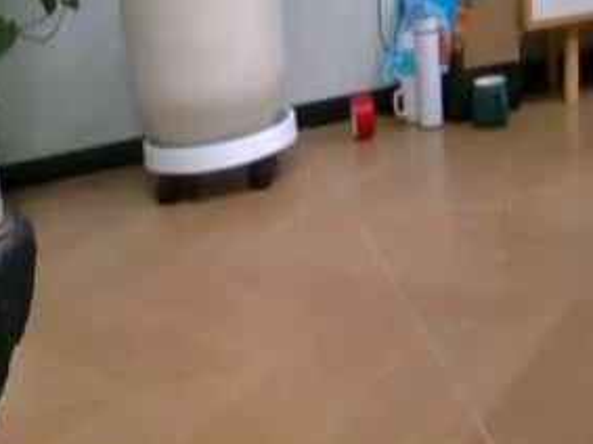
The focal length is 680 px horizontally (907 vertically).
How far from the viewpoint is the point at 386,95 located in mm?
2181

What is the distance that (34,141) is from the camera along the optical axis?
2.104 meters

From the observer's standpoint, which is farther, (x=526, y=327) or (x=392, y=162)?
(x=392, y=162)

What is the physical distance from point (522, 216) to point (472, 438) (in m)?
0.601

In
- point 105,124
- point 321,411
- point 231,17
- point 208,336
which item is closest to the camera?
point 321,411

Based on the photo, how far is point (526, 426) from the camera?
2.468 feet

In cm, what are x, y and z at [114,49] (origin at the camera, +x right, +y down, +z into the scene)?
(-56.4, -40.2, 206.6)

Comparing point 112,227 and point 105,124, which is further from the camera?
point 105,124

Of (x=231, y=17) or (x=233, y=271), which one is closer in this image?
(x=233, y=271)

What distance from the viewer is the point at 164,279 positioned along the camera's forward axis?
1.272 metres

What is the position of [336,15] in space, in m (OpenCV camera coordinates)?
(0.123, -0.481, 2.121)

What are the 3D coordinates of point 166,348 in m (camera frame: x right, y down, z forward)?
(-0.200, 0.146, 1.027)

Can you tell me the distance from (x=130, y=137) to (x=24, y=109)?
342 mm

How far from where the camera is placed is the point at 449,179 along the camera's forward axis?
5.019ft

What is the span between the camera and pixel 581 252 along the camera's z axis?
3.639 feet

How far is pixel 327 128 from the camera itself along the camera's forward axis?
2.110m

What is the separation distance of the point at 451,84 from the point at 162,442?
53.11 inches

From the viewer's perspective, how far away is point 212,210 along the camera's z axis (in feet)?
5.216

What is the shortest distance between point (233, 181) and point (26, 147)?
777 mm

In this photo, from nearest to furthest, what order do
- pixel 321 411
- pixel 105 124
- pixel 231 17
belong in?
1. pixel 321 411
2. pixel 231 17
3. pixel 105 124

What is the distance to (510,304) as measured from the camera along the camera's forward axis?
995 millimetres

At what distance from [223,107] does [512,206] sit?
66.8cm

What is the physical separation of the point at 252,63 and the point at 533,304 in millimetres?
842
